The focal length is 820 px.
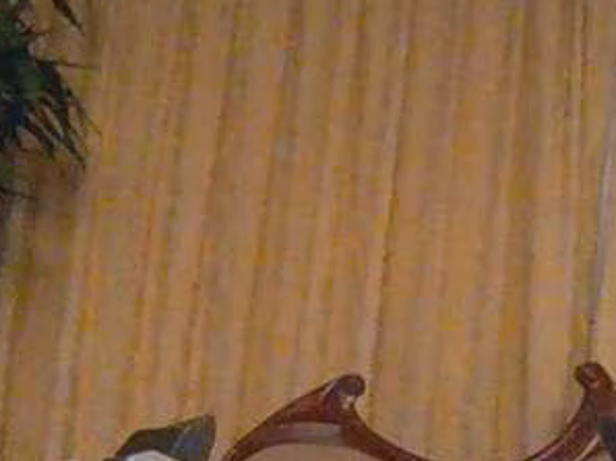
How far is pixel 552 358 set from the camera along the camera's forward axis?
233.4cm

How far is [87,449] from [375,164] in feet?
3.858

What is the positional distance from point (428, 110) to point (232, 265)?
748mm

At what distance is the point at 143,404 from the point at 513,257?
117.6 cm

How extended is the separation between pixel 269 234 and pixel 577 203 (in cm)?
92.2

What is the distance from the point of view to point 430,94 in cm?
243.9

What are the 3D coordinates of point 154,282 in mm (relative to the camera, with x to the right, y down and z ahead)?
(-452, 153, 2444)

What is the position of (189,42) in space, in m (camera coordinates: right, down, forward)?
(-0.355, -0.568, 2.492)

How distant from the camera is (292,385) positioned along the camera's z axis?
94.00 inches

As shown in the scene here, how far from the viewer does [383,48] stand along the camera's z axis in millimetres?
2458

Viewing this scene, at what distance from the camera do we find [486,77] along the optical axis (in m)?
2.434

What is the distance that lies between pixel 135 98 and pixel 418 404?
124.4cm

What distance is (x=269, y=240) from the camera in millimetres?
2432

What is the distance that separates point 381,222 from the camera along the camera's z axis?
7.924 feet

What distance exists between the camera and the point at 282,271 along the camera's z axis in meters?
2.423

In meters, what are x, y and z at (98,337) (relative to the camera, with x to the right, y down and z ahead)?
(-0.613, 0.317, 2.437)

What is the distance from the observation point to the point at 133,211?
2460 mm

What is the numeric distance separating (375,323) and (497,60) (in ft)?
2.869
